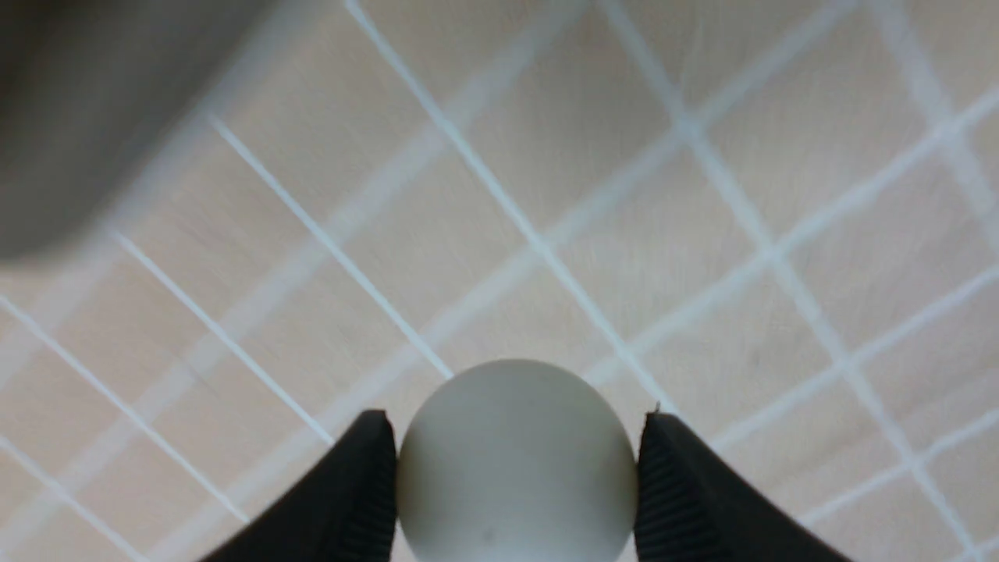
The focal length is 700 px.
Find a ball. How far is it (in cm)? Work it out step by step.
Location: (518, 474)
Endpoints: (399, 460), (634, 460)
Size in pixels = 634 - 399 = 235 px
Physical size ≈ 3.6 cm
Distance = focal length × physical size / size in pixels = 700 × 3.6 / 235 = 10.7 cm
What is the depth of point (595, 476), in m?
0.10
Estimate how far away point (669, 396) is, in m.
0.20
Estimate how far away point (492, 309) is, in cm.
19.8
